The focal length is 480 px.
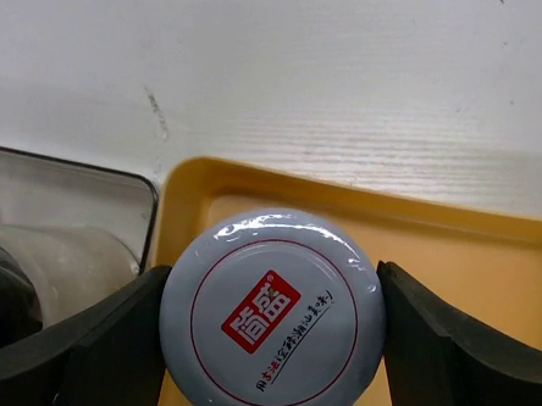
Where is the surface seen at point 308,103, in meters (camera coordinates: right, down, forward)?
(0.018, -0.048, 0.233)

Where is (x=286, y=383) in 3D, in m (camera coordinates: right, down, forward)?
(0.004, 0.046, 0.123)

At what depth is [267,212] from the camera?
0.127m

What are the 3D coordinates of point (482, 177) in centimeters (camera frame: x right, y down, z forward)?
(10.0, -1.2, 22.4)

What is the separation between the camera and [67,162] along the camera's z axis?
0.784 ft

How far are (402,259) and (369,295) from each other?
0.105 metres

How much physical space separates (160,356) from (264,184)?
0.302 feet

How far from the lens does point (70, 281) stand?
16.3cm

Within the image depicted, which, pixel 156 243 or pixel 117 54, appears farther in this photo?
pixel 117 54

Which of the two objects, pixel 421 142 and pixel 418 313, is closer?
pixel 418 313

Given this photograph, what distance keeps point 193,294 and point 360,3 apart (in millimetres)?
177

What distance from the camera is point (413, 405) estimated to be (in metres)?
0.105

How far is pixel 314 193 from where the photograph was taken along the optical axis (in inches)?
7.79

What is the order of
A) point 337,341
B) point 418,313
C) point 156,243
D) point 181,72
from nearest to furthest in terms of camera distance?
point 418,313 < point 337,341 < point 156,243 < point 181,72

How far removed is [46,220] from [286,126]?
12.5 centimetres

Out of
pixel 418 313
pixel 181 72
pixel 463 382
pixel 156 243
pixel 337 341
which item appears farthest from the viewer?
pixel 181 72

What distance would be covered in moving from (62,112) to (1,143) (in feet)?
0.110

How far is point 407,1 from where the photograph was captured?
9.21 inches

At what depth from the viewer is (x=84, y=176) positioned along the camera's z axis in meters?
0.238

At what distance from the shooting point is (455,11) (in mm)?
232

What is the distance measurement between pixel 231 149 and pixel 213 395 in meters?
0.133

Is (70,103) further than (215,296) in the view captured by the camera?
Yes

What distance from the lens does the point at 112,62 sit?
24.1cm
